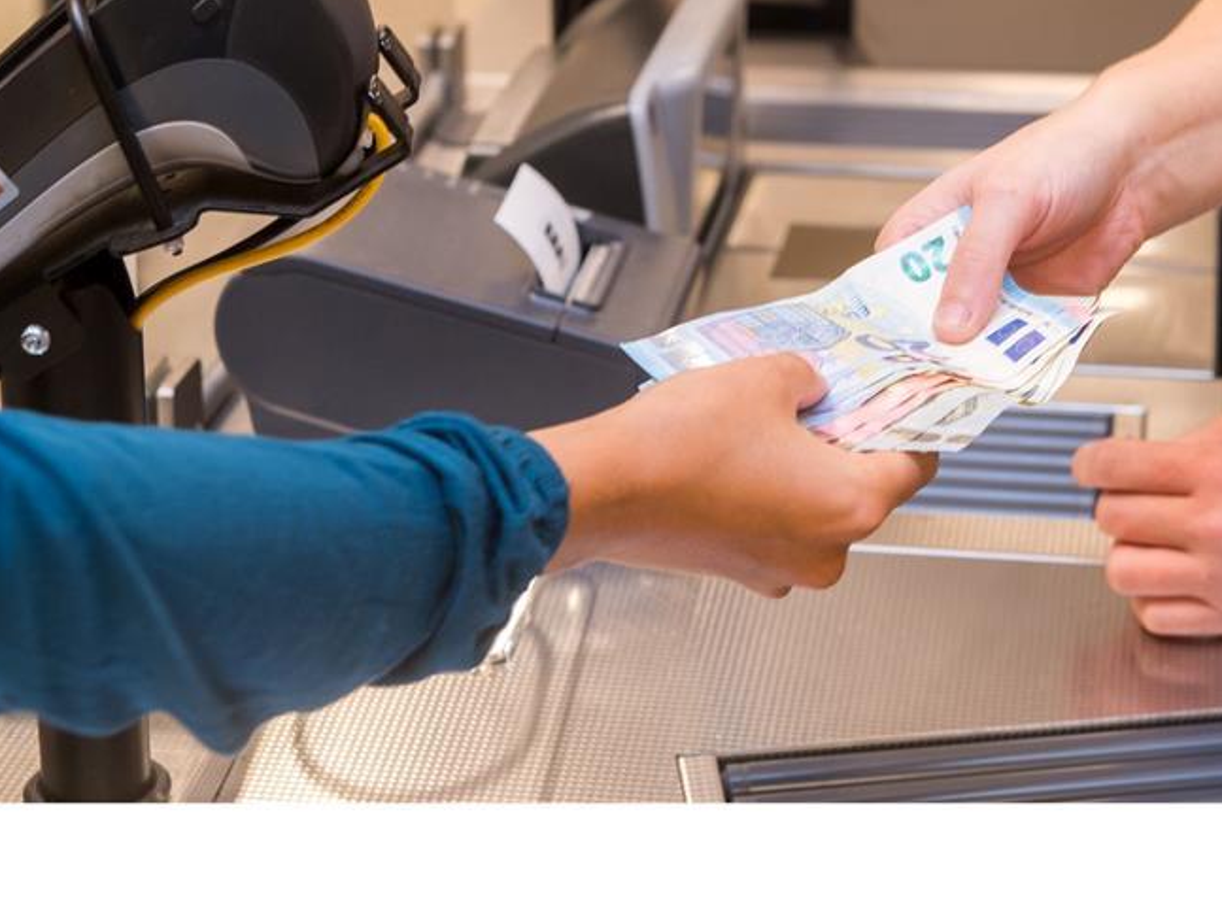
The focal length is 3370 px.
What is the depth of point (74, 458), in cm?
95.2
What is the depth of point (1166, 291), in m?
1.71
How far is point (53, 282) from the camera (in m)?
1.10
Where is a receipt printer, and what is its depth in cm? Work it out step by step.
Location: (444, 318)
Opposite edges: (221, 340), (686, 293)
Span in the image = √((686 − 221)² + (340 − 293)²) = 467 px
True span ≈ 19.0 cm
Distance from the camera = focal length × true span / span in the image = 3370 × 19.0 / 467 = 137.1 cm
